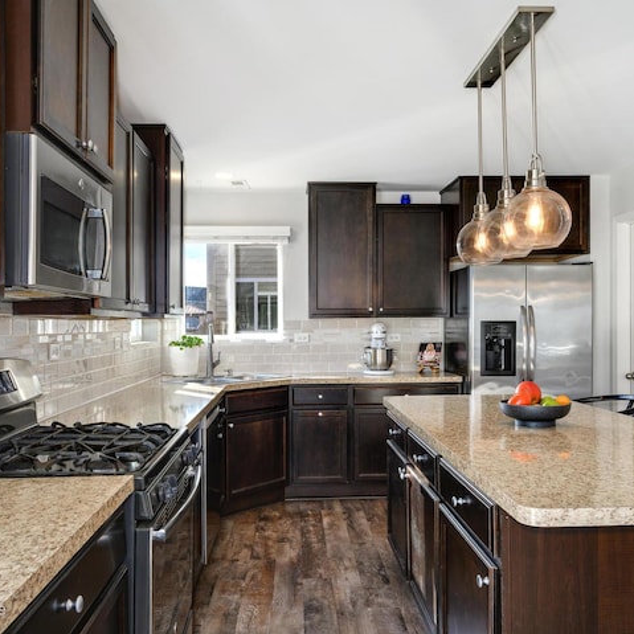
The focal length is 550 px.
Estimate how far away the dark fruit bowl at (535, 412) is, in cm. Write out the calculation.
Endpoints: (499, 408), (570, 411)
Physical size ≈ 27.0 cm
Size in the image = √((570 − 499)² + (411 − 408)²) = 71 px
Distance = focal length × physical size ÷ size in the image = 550 × 27.0 ÷ 71 = 209.2 cm
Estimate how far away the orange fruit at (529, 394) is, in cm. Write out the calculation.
Endpoints: (515, 393), (542, 393)
Physical size ≈ 10.7 cm
Size in the image = 542 − 515 = 27 px
Distance = focal length × physical size ÷ size in the image = 550 × 10.7 ÷ 27 = 218.0 cm
